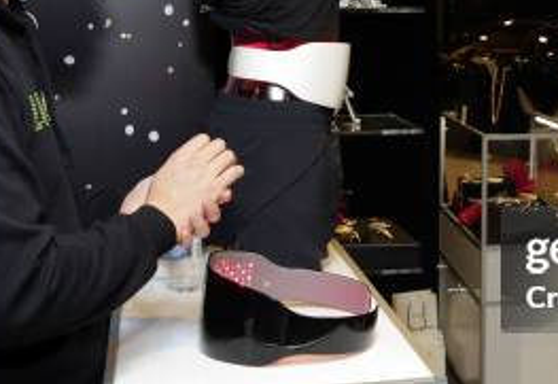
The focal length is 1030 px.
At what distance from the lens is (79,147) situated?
6.45ft

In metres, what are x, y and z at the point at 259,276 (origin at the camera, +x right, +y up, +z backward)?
(-0.03, -0.12, -1.50)

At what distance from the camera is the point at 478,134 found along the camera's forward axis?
3479 mm

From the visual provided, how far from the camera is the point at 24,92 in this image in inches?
44.3

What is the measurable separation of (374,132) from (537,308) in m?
0.87

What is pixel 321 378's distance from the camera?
4.19 feet

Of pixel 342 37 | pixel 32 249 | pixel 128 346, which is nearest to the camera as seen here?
pixel 32 249

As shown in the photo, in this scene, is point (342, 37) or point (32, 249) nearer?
point (32, 249)

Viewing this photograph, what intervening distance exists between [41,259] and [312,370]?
0.42 meters

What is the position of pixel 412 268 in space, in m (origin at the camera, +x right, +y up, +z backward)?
(0.34, -0.19, -2.60)

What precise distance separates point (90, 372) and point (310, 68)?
599 millimetres

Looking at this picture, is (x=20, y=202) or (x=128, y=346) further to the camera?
(x=128, y=346)

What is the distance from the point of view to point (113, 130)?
6.46ft

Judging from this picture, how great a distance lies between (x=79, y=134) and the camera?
1961mm

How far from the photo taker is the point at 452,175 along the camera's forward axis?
24.0ft

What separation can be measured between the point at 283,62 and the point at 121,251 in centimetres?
57

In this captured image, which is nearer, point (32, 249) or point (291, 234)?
point (32, 249)

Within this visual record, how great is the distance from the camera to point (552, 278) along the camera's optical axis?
339 centimetres

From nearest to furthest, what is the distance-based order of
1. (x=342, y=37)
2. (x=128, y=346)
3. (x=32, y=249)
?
(x=32, y=249)
(x=128, y=346)
(x=342, y=37)

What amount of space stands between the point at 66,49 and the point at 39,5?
0.09 metres

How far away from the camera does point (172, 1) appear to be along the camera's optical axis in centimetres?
194

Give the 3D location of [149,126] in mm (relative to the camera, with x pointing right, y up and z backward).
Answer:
(-243, 126, -1982)

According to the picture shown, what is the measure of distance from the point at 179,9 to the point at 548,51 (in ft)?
25.4
